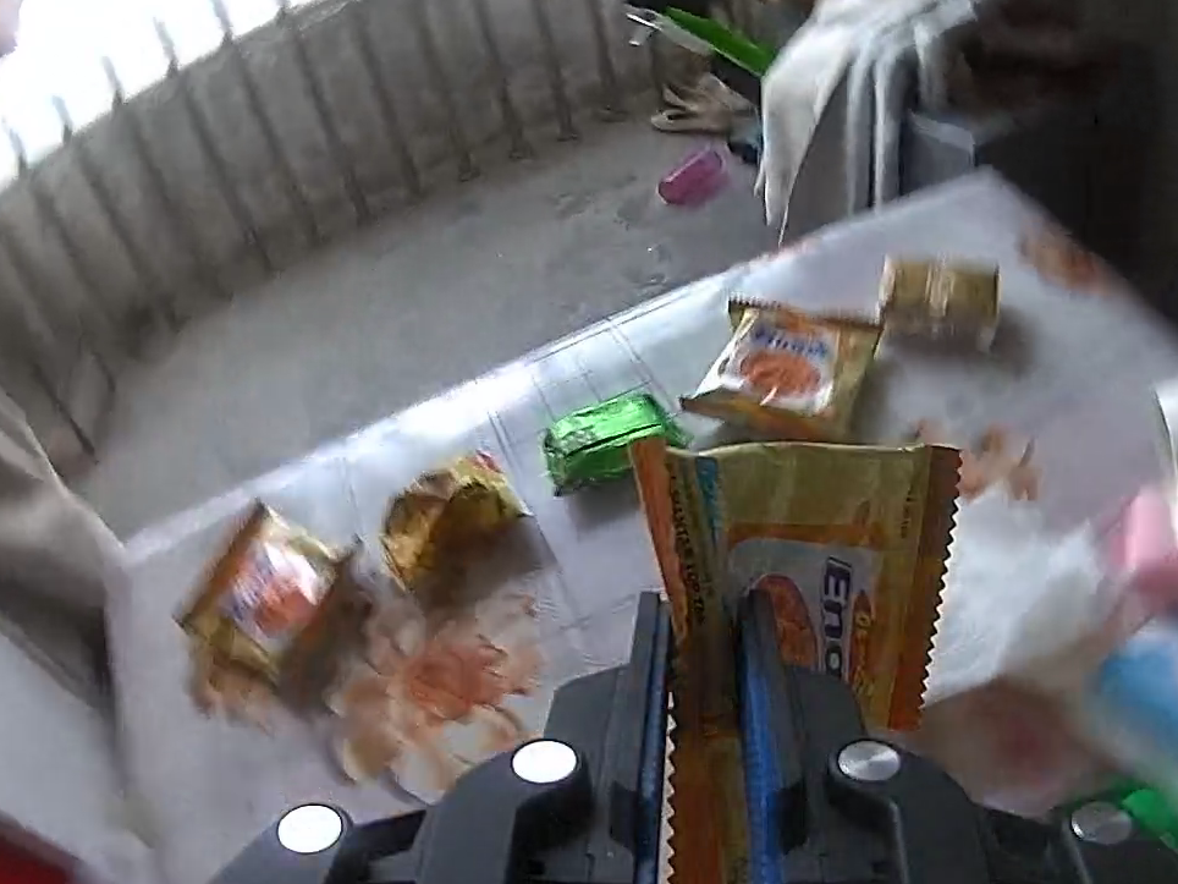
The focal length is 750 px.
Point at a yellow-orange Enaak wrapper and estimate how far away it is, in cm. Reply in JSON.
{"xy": [843, 530], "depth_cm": 14.8}
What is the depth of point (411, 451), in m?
0.460
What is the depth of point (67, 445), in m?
1.274
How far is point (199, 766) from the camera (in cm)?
31.8
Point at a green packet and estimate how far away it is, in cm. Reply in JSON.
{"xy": [584, 446], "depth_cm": 40.5}
